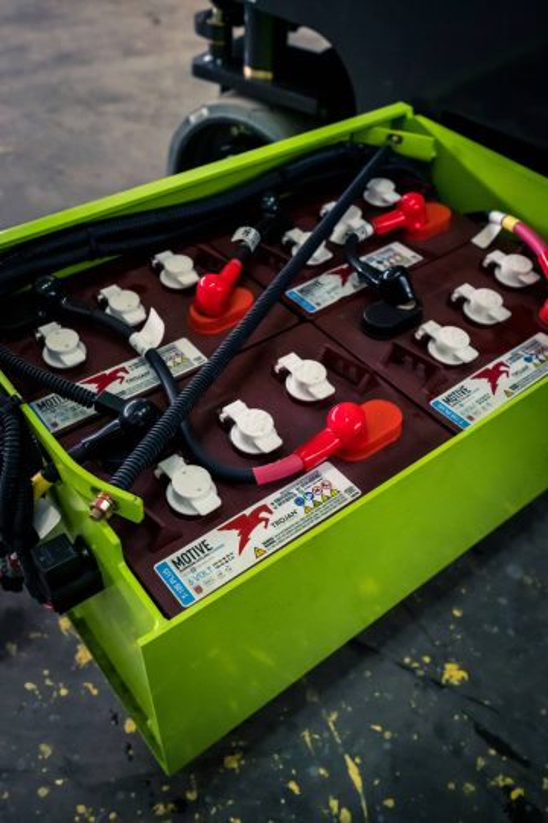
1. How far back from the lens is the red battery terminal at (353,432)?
It's roughly 1.024 m from the lens.
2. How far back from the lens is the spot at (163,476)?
It's roughly 1.022 m from the lens.
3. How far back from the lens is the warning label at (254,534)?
It's roughly 0.989 m from the lens.
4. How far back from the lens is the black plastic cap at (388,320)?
It's roughly 1.177 m from the lens.
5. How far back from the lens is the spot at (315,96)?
It's roughly 1.491 m from the lens.
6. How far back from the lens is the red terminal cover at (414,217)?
It's roughly 1.320 m from the lens.
